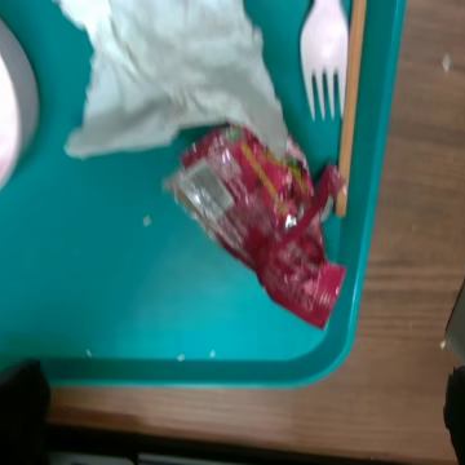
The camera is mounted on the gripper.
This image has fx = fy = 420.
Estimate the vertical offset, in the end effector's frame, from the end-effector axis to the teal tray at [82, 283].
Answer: You'd move 3.4 inches down.
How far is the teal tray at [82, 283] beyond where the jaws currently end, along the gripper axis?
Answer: 6.8 inches from the fingertips.
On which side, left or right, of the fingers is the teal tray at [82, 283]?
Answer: Left, judging by the image.
